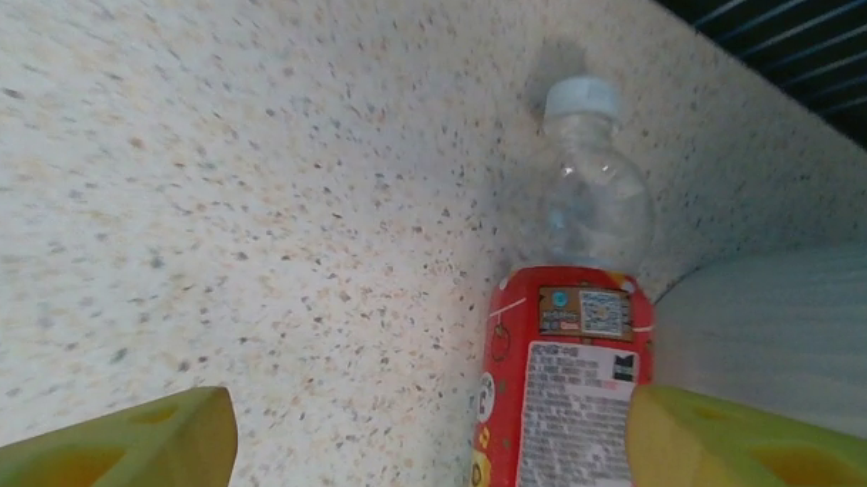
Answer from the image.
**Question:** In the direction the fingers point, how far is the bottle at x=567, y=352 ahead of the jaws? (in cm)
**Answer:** 7.5 cm

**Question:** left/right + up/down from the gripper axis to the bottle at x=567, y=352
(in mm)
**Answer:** right by 46 mm, then down by 51 mm

